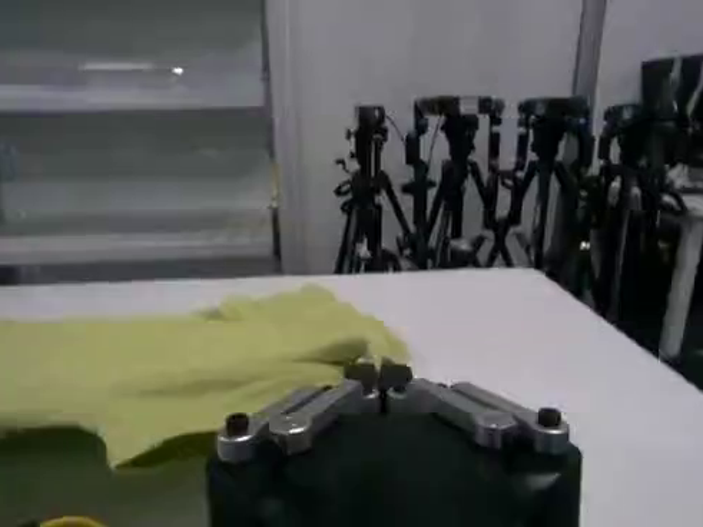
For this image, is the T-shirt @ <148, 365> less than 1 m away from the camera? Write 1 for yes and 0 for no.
1
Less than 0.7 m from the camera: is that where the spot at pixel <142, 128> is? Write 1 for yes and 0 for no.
0
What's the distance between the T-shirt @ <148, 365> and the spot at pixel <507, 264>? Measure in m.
1.18
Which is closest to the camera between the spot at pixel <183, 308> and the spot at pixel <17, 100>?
spot at pixel <183, 308>
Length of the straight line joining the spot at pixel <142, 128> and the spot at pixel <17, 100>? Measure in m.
0.41
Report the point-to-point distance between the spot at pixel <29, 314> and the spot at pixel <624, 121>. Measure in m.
1.52
